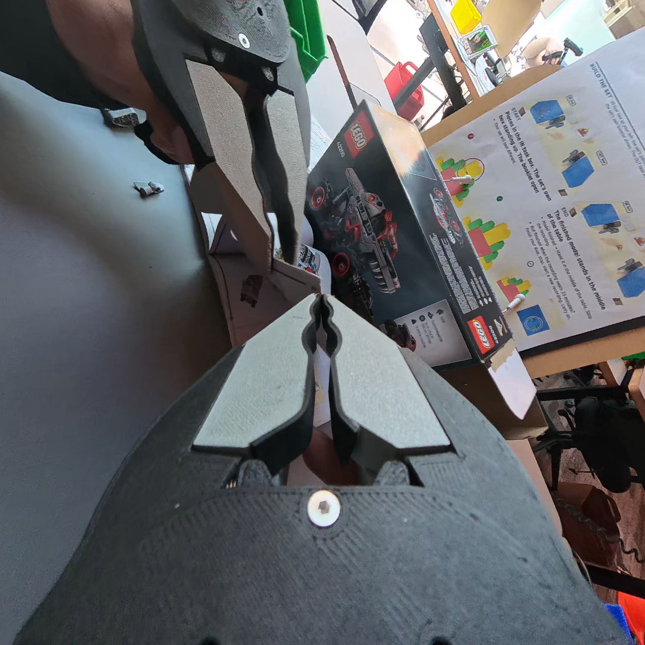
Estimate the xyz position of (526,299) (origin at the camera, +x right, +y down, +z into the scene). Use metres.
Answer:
(0.243, -0.028, 0.322)

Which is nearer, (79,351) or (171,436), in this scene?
(171,436)

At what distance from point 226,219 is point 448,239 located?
209 mm

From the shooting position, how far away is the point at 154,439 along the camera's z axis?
6.5 centimetres

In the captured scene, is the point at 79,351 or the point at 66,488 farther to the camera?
the point at 79,351

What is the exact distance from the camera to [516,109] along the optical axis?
12.50 inches

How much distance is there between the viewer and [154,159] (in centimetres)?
26.6

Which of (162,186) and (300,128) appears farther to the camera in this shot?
(162,186)

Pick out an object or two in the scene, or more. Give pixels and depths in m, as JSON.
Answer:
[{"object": "printed poster", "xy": [541, 191], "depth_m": 0.312}]

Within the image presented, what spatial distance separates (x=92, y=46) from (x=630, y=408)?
231.8 centimetres

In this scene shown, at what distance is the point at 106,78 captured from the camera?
156 mm

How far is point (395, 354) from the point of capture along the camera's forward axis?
0.093m

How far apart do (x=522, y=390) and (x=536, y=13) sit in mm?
2048

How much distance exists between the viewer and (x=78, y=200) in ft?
0.715

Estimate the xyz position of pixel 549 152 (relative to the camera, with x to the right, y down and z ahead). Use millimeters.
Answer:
(258, -194, 308)

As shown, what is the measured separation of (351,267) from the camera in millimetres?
303

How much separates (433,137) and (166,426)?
43.3 cm

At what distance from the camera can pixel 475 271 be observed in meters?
0.275
